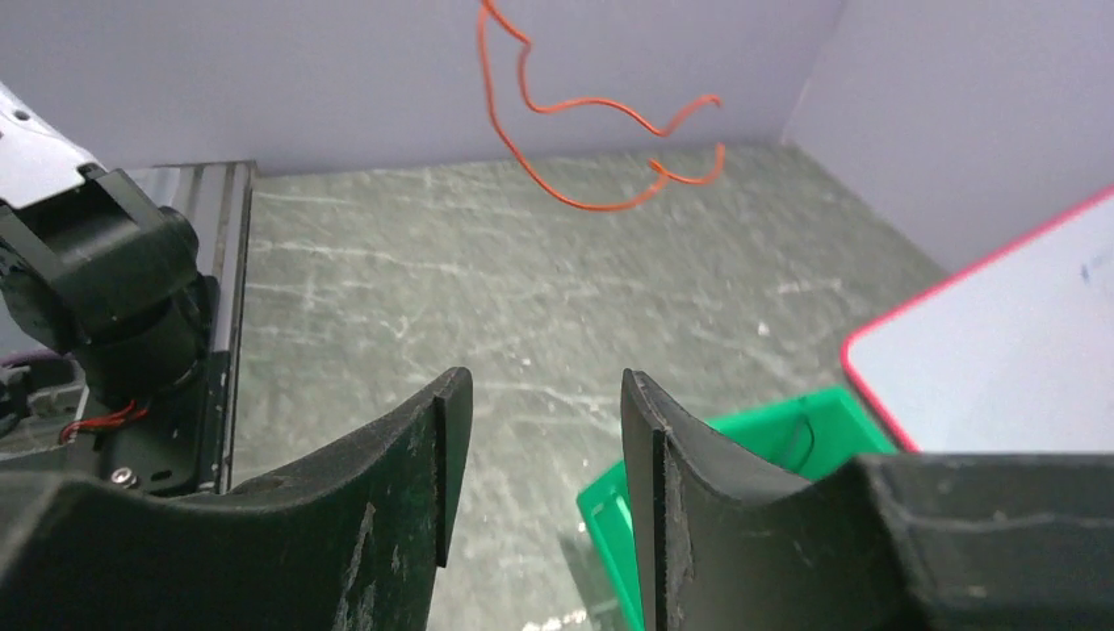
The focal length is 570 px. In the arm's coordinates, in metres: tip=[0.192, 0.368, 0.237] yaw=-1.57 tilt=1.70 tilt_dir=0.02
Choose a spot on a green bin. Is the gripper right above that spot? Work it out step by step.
Green bin: at (813, 430)
Spot straight below the gripper: below the picture
Gap right in the picture: about 0.190 m
Gap up in the picture: about 0.126 m
Picture right, in the arm's axes = (cos(yaw), sin(yaw)) = (cos(-1.57), sin(-1.57)) = (0.001, -1.000)
Picture up, in the arm's axes = (-sin(yaw), cos(yaw)) = (1.000, 0.001)
Move = gap right * picture right + gap up * picture up = 0.190 * (0.001, -1.000) + 0.126 * (1.000, 0.001) = (0.126, -0.190) m
Goal = tip + move = (0.192, 0.368) + (0.126, -0.190) = (0.318, 0.178) m
Distance to move = sqrt(0.126^2 + (-0.190)^2) = 0.228 m
Lined up (within 0.02 m)? 0.228 >= 0.02, so no
